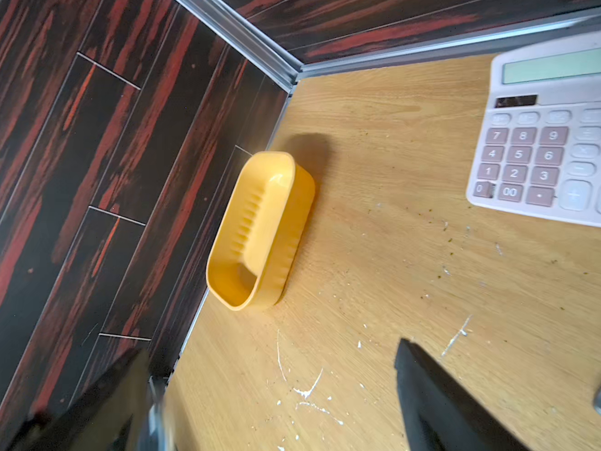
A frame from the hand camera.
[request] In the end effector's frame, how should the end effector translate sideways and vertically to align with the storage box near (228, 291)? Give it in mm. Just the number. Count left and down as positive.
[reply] 63, 289
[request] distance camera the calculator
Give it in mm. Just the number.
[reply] 261
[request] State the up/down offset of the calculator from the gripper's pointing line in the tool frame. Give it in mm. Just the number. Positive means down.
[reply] -16
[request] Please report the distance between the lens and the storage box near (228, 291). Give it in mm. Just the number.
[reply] 517
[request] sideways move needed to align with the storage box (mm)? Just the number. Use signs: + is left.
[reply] 63
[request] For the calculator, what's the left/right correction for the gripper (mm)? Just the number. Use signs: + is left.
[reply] -262
